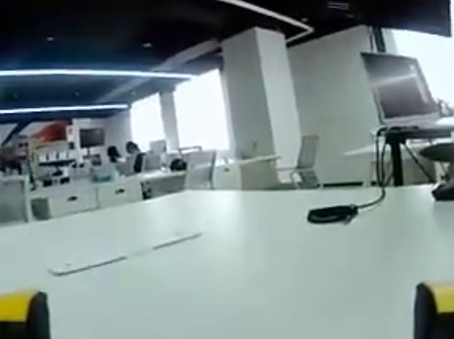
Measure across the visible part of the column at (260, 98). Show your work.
Real size ≈ 103.3 cm
Opposite edges: (226, 103), (294, 94)
Size in pixels = √((294 − 226)² + (103 − 94)²) = 69 px
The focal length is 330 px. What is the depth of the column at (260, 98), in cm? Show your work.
Depth = focal length × real size ÷ size in pixels = 330 × 103.3 ÷ 69 = 494.0 cm
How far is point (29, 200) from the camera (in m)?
1.848
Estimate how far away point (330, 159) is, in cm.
510.8
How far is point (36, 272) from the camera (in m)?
0.445
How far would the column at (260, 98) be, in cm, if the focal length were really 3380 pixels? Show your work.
Depth = focal length × real size ÷ size in pixels = 3380 × 103.3 ÷ 69 = 5060.2 cm
